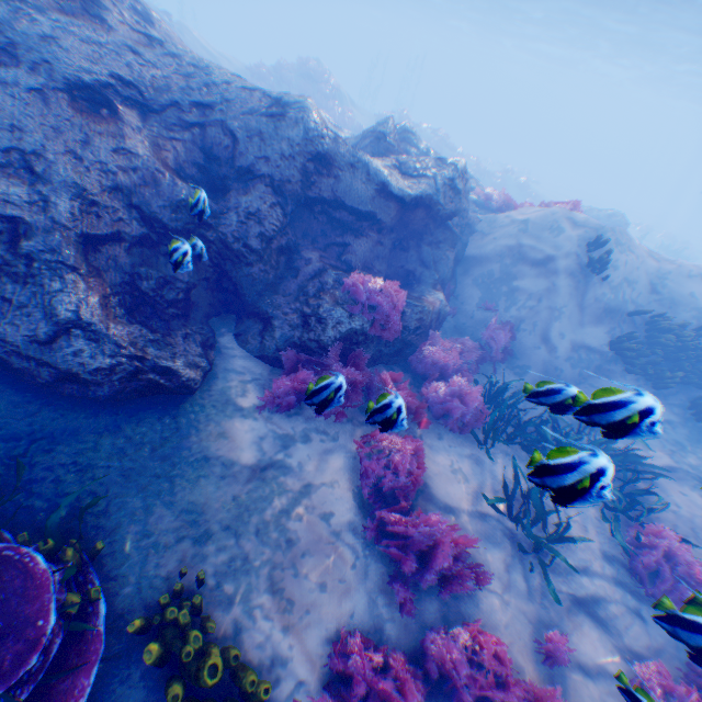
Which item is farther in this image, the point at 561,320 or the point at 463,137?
the point at 463,137

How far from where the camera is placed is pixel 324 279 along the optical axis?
666 cm

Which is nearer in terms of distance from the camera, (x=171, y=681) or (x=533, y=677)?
(x=171, y=681)

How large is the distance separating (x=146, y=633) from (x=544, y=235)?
469 inches

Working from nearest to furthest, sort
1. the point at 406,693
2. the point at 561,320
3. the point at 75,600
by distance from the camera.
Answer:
the point at 75,600 < the point at 406,693 < the point at 561,320

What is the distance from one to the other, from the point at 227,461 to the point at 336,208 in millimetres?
5489

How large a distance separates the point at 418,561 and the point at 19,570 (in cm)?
404

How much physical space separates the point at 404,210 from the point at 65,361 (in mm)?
6824

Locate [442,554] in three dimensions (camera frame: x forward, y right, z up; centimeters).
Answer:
(430, 112, -249)

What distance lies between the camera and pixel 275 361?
19.7 ft

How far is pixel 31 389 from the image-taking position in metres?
4.26

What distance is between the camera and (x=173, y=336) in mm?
5359

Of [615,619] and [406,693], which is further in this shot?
[615,619]

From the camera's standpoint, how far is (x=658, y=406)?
2518 millimetres

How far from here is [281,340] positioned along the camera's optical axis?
6.00m

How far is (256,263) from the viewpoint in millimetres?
6281

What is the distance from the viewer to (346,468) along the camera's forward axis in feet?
16.8

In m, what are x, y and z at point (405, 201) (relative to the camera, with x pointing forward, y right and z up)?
(7.66, 1.18, 3.27)

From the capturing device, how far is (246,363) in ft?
19.4

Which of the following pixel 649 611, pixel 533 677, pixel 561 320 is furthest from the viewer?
pixel 561 320

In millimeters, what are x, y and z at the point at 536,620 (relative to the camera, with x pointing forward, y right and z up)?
(4828, 2557, -3704)

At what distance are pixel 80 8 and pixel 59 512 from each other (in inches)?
293

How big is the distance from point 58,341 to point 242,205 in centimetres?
341
